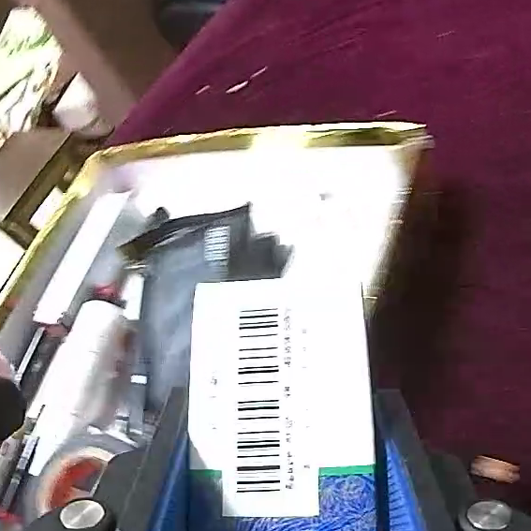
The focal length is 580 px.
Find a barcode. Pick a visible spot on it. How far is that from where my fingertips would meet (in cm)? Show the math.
Where the fingertips would meet: at (288, 420), depth ≈ 12.9 cm
Barcode: at (260, 361), depth ≈ 11.2 cm
Forward = object depth − fingertip depth = 11.2 − 12.9 = -1.7 cm
Right of the fingertips ≈ -0.6 cm
Down from the fingertips ≈ -1.7 cm
Distance = √(forward² + right² + down²) = √((-1.7)² + (-0.6)² + (-1.7)²) = 2.5 cm
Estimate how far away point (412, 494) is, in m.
0.085
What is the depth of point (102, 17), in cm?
118.8
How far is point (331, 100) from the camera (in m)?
0.339
